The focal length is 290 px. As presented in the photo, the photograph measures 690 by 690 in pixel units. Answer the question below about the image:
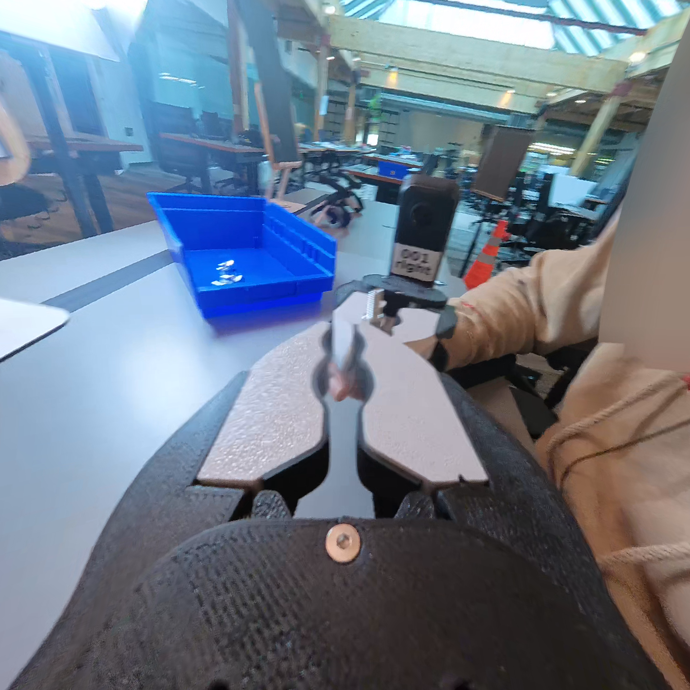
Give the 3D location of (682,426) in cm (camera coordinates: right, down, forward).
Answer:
(22.9, 5.5, 19.6)

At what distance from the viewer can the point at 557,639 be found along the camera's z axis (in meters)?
0.040

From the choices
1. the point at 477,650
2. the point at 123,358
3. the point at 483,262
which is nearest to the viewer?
the point at 477,650

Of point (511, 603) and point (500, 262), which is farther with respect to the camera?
point (500, 262)

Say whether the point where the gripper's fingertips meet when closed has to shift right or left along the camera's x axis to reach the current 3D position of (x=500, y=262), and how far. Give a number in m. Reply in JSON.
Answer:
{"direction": "right", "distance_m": 1.910}

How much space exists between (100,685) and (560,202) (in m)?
4.572

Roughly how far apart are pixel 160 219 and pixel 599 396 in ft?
1.848

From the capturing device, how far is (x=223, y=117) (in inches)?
196.48

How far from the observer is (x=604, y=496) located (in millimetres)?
219

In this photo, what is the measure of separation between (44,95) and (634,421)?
89.8cm

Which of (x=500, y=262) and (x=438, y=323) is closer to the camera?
(x=438, y=323)

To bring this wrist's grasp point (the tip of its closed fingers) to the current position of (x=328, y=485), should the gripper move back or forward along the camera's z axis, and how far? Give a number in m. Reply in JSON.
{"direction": "forward", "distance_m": 0.090}

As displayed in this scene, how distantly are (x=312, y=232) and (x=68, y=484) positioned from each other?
425 millimetres

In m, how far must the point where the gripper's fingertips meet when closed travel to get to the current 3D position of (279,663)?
0.118

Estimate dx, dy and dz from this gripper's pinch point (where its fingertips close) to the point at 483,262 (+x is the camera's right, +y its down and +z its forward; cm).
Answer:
(100.3, -58.4, 194.6)

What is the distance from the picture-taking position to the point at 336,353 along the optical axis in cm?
15.5

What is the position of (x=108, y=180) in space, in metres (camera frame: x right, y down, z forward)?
(-3.267, -2.270, 3.997)

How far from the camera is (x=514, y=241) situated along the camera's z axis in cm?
355.2

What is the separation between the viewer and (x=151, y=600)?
43 millimetres

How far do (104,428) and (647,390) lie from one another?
0.434 metres

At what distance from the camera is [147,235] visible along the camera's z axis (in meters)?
0.620

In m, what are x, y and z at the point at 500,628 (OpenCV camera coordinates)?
(0.022, 0.040, 0.041)

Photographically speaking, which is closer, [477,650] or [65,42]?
[477,650]

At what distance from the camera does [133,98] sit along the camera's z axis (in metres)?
4.621

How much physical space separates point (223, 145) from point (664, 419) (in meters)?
3.597

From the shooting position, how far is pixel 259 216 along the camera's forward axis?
0.615 meters

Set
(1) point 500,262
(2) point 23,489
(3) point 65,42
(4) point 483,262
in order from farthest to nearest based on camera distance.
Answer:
(1) point 500,262
(4) point 483,262
(3) point 65,42
(2) point 23,489
